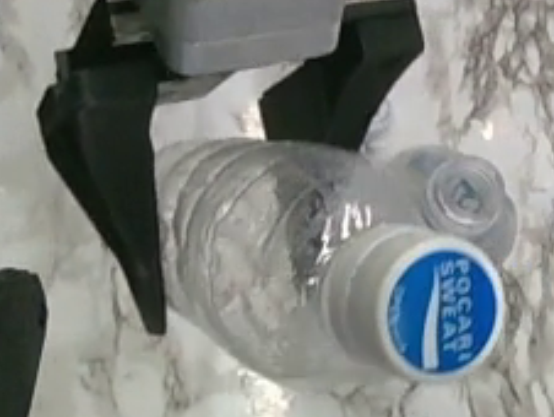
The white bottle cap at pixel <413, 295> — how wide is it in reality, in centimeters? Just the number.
3.7
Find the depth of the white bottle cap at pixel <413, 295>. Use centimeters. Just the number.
18.5
